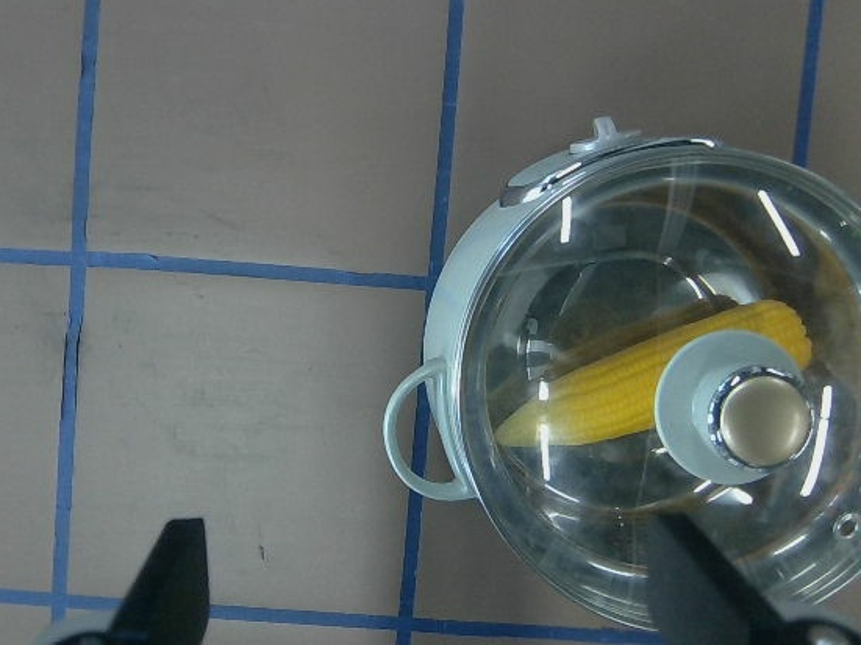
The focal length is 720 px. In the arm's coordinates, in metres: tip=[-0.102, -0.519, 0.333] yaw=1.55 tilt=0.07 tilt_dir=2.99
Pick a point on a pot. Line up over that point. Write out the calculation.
Pot: at (463, 317)
Spot straight below the gripper: (380, 337)
Gap right in the picture ≈ 0.037 m
Gap up in the picture ≈ 0.027 m
Picture right, in the arm's axes = (cos(yaw), sin(yaw)) = (cos(1.55), sin(1.55)) = (0.021, 1.000)
Picture up, in the arm's axes = (-sin(yaw), cos(yaw)) = (-1.000, 0.021)
Move = gap right × picture right + gap up × picture up = 0.037 × (0.021, 1.000) + 0.027 × (-1.000, 0.021) = (-0.026, 0.038) m
Target = tip + move = (-0.102, -0.519) + (-0.026, 0.038) = (-0.128, -0.481) m
Length of the move = √((-0.026)² + 0.038²) = 0.046 m
Already lined up (within 0.02 m)? 0.046 ≥ 0.02, so no
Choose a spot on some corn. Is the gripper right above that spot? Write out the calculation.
Corn: at (596, 389)
Spot straight below the gripper: (380, 337)
Gap right in the picture ≈ 0.119 m
Gap up in the picture ≈ -0.020 m
Picture right, in the arm's axes = (cos(yaw), sin(yaw)) = (cos(1.55), sin(1.55)) = (0.021, 1.000)
Picture up, in the arm's axes = (-sin(yaw), cos(yaw)) = (-1.000, 0.021)
Move = gap right × picture right + gap up × picture up = 0.119 × (0.021, 1.000) + (-0.020) × (-1.000, 0.021) = (0.022, 0.119) m
Target = tip + move = (-0.102, -0.519) + (0.022, 0.119) = (-0.080, -0.400) m
Length of the move = √(0.022² + 0.119²) = 0.121 m
Lined up (within 0.02 m)? 0.121 ≥ 0.02, so no
